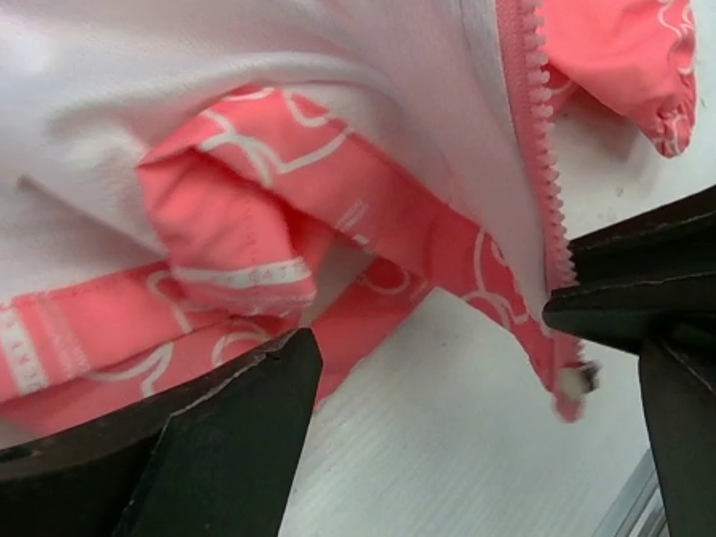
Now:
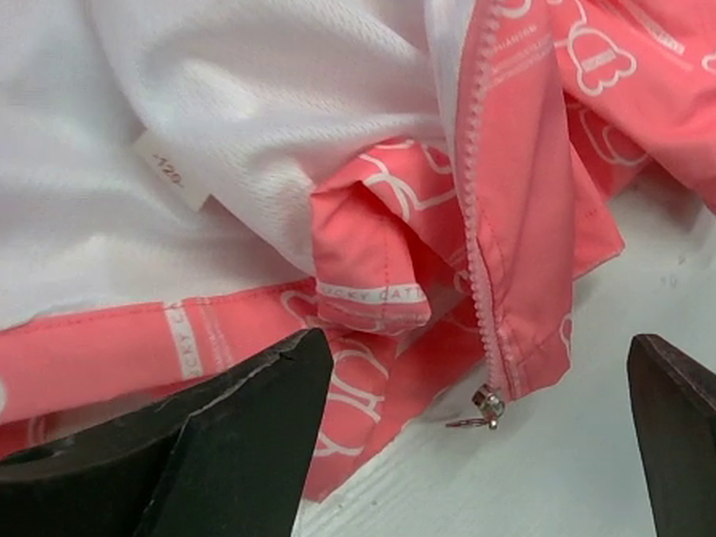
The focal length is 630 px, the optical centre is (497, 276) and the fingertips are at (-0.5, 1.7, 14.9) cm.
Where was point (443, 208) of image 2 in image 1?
[320, 167]
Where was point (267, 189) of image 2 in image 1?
[85, 160]
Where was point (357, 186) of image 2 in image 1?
[193, 151]
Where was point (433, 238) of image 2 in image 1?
[312, 203]
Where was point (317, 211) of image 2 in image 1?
[149, 186]
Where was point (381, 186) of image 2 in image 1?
[225, 149]
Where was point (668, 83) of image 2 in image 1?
out of view
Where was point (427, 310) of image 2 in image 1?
[311, 289]
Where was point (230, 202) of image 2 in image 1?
[44, 178]
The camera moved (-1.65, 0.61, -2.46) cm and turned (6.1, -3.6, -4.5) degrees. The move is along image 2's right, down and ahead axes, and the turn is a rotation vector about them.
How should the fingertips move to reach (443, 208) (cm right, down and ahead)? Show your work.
In image 1: (320, 167)
Lens distortion: small
Corrected for the turn = (320, 167) rotated by (-6.1, 3.6, 4.5) degrees = (370, 225)
Parallax in x = 370 - 443 = -73 px
Pixels from centre = 370 - 497 = -127 px
Depth = (focal length * move right - pixels from centre * move ahead) / parallax = (630 * (-1.65) - (-127) * (-2.46)) / (-73) = (-1039.5 - 312.42) / (-73) = -1351.92 / (-73) = 18.5 cm
Right of the camera = (x - centre x) * depth / focal length = (443 - 497) * 18.5 / 630 = -1.6 cm
Down from the camera = (y - centre y) * depth / focal length = (208 - 276) * 18.5 / 630 = -2.0 cm
Offset = (right, down, depth) - fingertips = (-1.6, -2.0, 18.5) - (-0.5, 1.7, 14.9) = (-1.1, -3.7, 3.6) cm
Is that point where the fingertips would close? no
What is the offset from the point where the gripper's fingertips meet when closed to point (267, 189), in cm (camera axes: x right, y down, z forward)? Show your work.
In image 1: (85, 160)
Lens distortion: small
Corrected for the turn = (85, 160) rotated by (-6.1, 3.6, 4.5) degrees = (152, 203)
Parallax in x = 152 - 267 = -115 px
Pixels from centre = 152 - 497 = -345 px
Depth = (focal length * move right - pixels from centre * move ahead) / parallax = (630 * (-1.65) - (-345) * (-2.46)) / (-115) = (-1039.5 - 848.7) / (-115) = -1888.2 / (-115) = 16.4 cm
Right of the camera = (x - centre x) * depth / focal length = (267 - 497) * 16.4 / 630 = -6.0 cm
Down from the camera = (y - centre y) * depth / focal length = (189 - 276) * 16.4 / 630 = -2.3 cm
Offset = (right, down, depth) - fingertips = (-6.0, -2.3, 16.4) - (-0.5, 1.7, 14.9) = (-5.5, -4.0, 1.5) cm
Is that point where the fingertips would close? no
